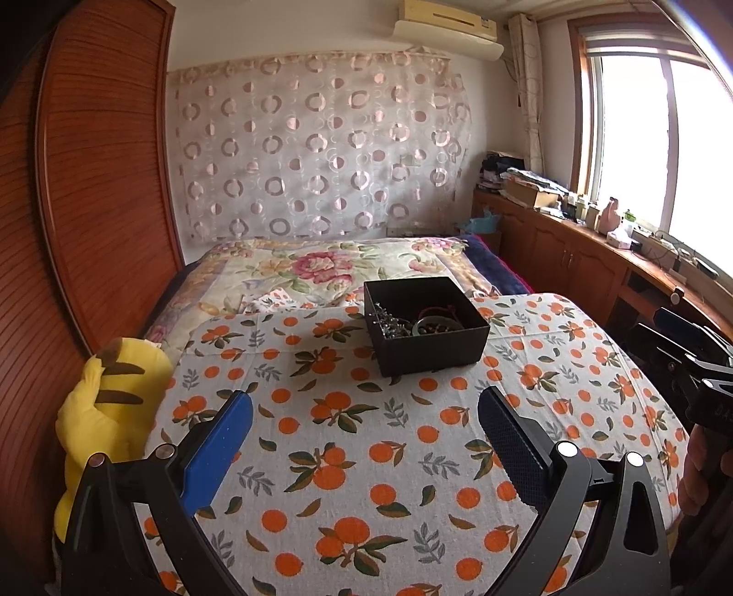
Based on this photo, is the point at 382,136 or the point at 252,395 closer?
the point at 252,395

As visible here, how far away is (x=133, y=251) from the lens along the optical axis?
2.447 ft

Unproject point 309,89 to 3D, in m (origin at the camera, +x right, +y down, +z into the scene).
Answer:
(-0.406, -1.580, 1.513)

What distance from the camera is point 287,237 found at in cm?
209.9

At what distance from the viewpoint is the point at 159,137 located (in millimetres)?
786

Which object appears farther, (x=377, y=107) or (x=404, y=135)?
(x=404, y=135)

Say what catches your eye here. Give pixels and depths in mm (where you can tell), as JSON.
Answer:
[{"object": "orange-print woven cloth", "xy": [367, 459], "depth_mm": 229}, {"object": "square black cardboard box", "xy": [426, 328]}, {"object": "yellow plush toy", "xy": [110, 413]}, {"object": "floral quilt", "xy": [321, 266], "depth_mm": 1204}]

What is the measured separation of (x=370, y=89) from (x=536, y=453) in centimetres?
224.0

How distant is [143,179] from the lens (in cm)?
75.4

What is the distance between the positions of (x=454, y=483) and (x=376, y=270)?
1021mm

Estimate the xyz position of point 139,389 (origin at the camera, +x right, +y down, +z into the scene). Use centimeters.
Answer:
(-41.6, 14.2, 37.9)

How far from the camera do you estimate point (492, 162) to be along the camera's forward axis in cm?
187.4

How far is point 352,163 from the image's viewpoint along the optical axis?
188.7cm

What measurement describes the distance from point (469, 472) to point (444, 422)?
2.43 inches

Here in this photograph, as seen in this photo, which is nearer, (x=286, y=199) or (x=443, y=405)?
(x=443, y=405)

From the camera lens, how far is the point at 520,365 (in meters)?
0.324

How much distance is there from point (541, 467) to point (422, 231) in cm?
230.7

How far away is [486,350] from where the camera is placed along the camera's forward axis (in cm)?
35.1
